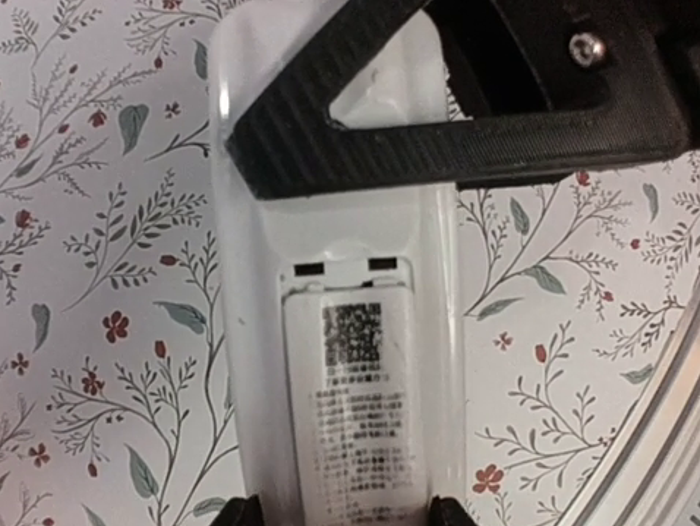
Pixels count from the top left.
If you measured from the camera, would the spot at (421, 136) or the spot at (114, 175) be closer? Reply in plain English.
In the depth comparison of the spot at (421, 136) and the spot at (114, 175), the closer one is the spot at (421, 136).

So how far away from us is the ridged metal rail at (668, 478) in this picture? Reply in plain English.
The z-distance from the camera to the ridged metal rail at (668, 478) is 0.270m.

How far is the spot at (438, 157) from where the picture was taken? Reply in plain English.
The estimated depth of the spot at (438, 157) from the camera is 0.082m.

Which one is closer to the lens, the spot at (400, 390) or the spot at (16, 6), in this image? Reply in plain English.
For the spot at (400, 390) versus the spot at (16, 6), closer to the camera is the spot at (400, 390).

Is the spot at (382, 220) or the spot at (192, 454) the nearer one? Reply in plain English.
Of the spot at (192, 454) and the spot at (382, 220), the one nearer the lens is the spot at (382, 220).

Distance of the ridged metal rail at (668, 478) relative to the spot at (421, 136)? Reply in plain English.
The distance from the spot at (421, 136) to the ridged metal rail at (668, 478) is 0.324m.

